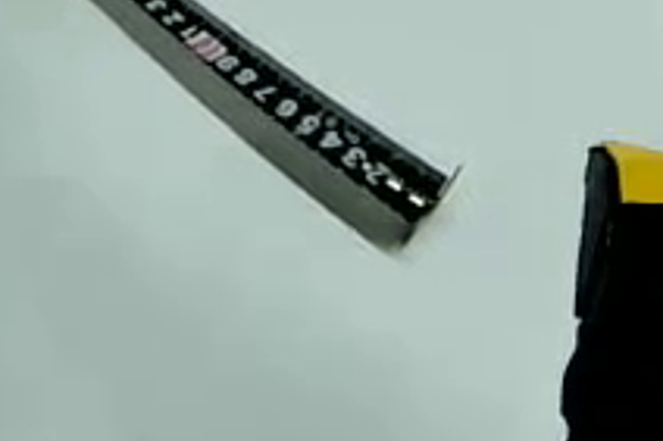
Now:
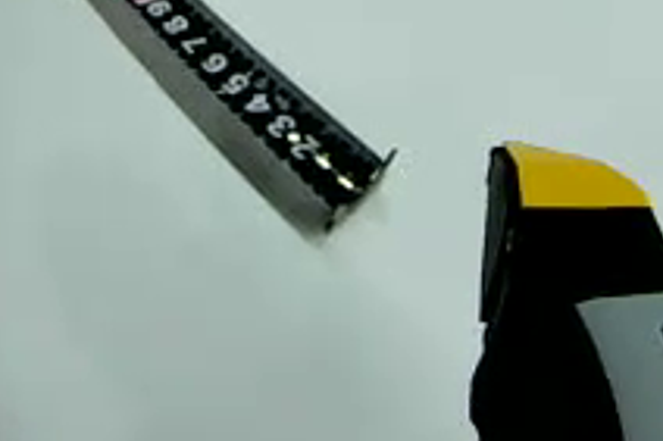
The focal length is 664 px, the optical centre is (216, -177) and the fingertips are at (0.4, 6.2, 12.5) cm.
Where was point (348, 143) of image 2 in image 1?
[415, 166]
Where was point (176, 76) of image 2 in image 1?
[253, 123]
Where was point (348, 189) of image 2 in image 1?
[418, 205]
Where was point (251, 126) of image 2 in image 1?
[328, 160]
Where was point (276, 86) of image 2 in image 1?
[345, 123]
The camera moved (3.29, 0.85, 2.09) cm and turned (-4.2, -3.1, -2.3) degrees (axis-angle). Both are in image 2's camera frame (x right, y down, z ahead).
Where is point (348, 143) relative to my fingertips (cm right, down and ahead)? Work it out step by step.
In image 1: (415, 166)
Lens distortion: too large to triangulate
Depth by eye: about 17.2 cm
Right of the camera: about 3.8 cm
Down from the camera: about 9.2 cm
From the fingertips = (right, down, depth) - fingertips = (3.8, 9.2, 17.2) - (0.4, 6.2, 12.5) = (3.4, 3.0, 4.7) cm
Between the fingers? no
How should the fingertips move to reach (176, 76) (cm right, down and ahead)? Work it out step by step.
In image 1: (253, 123)
Lens distortion: large, but it mostly cancels out here
With the camera's turn undone = (253, 123) rotated by (4.2, 3.1, 2.3) degrees = (277, 69)
Shift in x = 277 - 176 = 101 px
Pixels from centre = 277 - 216 = 61 px
Depth = (focal length * move right - pixels from centre * move ahead) / shift = (664 * 3.29 - 61 * 2.09) / 101 = (2184.56 - 127.49) / 101 = 2057.07 / 101 = 20.4 cm
Right of the camera: about -1.3 cm
Down from the camera: about 8.2 cm
From the fingertips = (right, down, depth) - fingertips = (-1.3, 8.2, 20.4) - (0.4, 6.2, 12.5) = (-1.7, 2.0, 7.9) cm
Between the fingers? no
